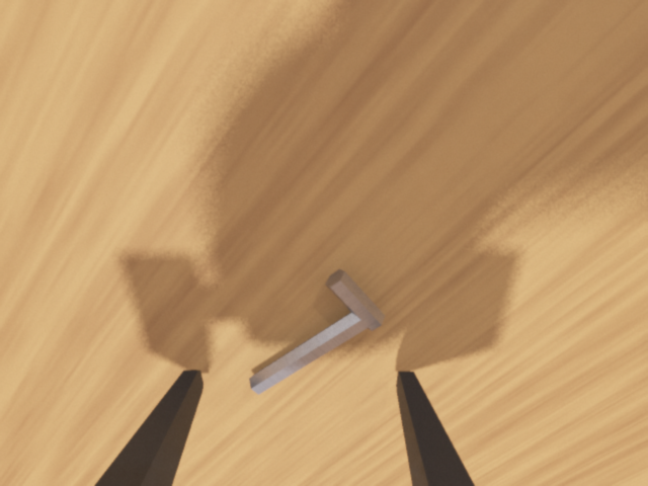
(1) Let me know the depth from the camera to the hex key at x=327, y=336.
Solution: 10.8 centimetres
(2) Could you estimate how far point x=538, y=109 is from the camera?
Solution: 8.4 centimetres
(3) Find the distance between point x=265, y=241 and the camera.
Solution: 10.0 centimetres
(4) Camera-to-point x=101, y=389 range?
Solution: 12.5 centimetres
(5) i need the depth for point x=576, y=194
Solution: 9.4 centimetres
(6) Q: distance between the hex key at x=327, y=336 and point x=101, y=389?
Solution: 8.3 centimetres
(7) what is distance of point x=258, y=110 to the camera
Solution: 8.4 centimetres
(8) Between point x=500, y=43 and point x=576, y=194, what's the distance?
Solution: 4.4 centimetres
